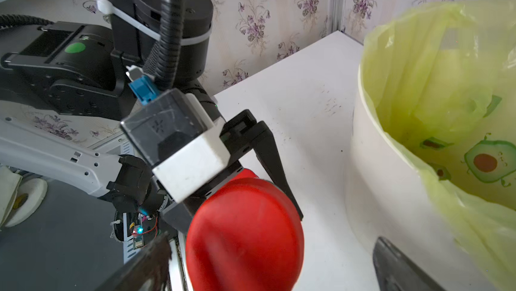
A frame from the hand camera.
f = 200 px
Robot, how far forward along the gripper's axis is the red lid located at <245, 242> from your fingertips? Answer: 0.011 metres
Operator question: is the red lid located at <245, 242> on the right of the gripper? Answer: no
